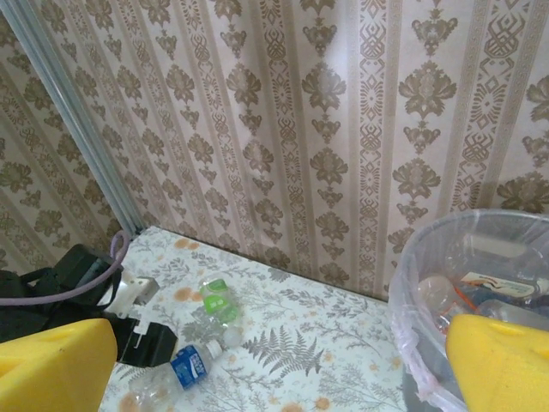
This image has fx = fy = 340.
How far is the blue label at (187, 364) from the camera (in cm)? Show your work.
Physical size: about 6.0 cm
Edge pixels: (180, 350), (196, 382)
Size in the image = sqrt((196 - 180)^2 + (382 - 350)^2) = 36 px
Depth = focal length * physical size / size in the image = 340 * 6.0 / 36 = 56.7 cm
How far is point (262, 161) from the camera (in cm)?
63.8
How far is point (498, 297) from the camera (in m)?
0.42
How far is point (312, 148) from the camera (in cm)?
56.6
